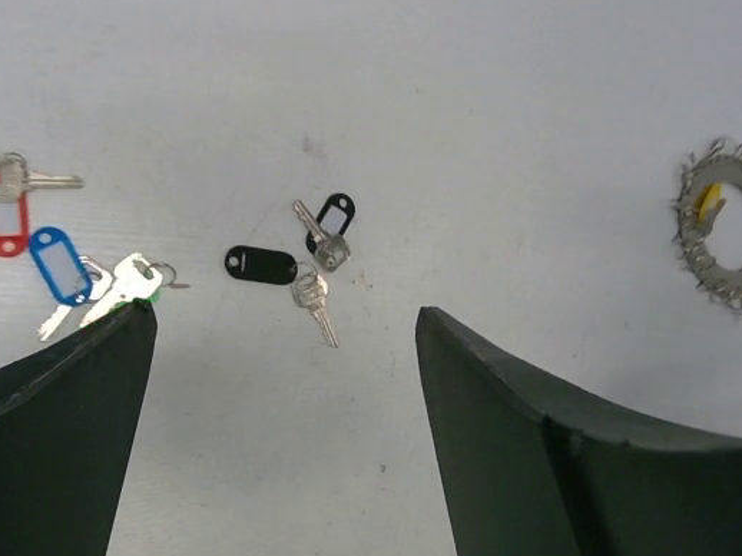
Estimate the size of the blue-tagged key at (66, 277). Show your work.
Physical size ~ 4.8 cm
Edge pixels: (41, 230), (81, 304)
Apparent size = sqrt((81 - 41)**2 + (304 - 230)**2) = 84 px
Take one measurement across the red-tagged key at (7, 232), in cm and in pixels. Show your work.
Physical size ~ 3.0 cm
Edge pixels: (5, 202), (9, 256)
Apparent size = sqrt((9 - 5)**2 + (256 - 202)**2) = 54 px
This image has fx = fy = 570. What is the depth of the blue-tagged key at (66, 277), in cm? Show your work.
Distance from the camera = focal length * physical size / apparent size = 570 * 4.8 / 84 = 32.6 cm
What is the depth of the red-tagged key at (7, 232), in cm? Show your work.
Distance from the camera = focal length * physical size / apparent size = 570 * 3.0 / 54 = 31.7 cm
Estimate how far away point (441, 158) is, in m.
0.425
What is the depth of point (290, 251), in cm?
37.3
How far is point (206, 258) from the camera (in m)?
0.353
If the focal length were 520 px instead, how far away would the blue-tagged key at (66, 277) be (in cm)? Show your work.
Distance from the camera = focal length * physical size / apparent size = 520 * 4.8 / 84 = 29.7 cm
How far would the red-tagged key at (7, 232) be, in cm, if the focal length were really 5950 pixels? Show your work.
Distance from the camera = focal length * physical size / apparent size = 5950 * 3.0 / 54 = 330.6 cm
